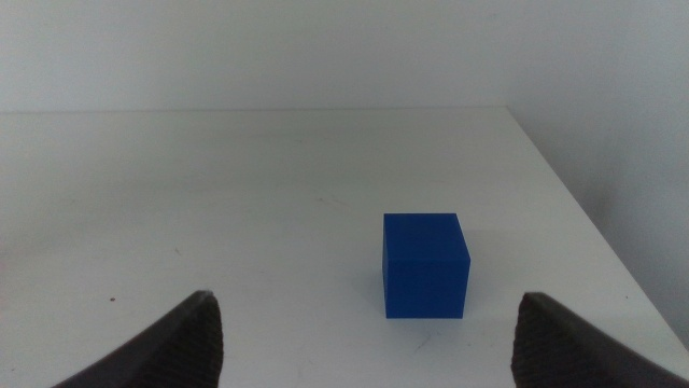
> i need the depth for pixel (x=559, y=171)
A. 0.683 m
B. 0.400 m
A.
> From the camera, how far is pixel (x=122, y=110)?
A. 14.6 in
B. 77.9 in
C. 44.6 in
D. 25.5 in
D.
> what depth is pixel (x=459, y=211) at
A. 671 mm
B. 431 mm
B.
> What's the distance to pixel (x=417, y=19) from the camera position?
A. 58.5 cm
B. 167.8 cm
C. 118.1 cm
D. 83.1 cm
A.
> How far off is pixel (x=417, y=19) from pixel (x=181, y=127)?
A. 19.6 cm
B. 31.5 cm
B.
